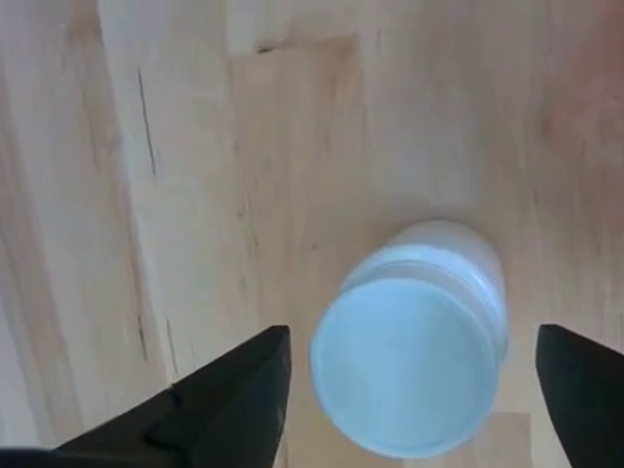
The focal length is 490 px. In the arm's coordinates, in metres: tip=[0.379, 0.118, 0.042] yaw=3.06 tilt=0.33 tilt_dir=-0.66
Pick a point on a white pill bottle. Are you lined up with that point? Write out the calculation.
White pill bottle: at (409, 358)
Spot straight below the gripper: (427, 351)
Offset right in the image ≈ 0.001 m
Offset up in the image ≈ 0.007 m
Image right, in the arm's axes = (cos(yaw), sin(yaw)) = (cos(3.06), sin(3.06)) = (-0.997, 0.082)
Image up, in the arm's axes = (-sin(yaw), cos(yaw)) = (-0.082, -0.997)
Move = offset right * image right + offset up * image up = 0.001 * (-0.997, 0.082) + 0.007 * (-0.082, -0.997) = (-0.002, -0.007) m
Goal = tip + move = (0.379, 0.118) + (-0.002, -0.007) = (0.377, 0.111) m
Length of the move = sqrt((-0.002)^2 + (-0.007)^2) = 0.007 m
Lined up (within 0.02 m)? 0.007 < 0.02, so yes
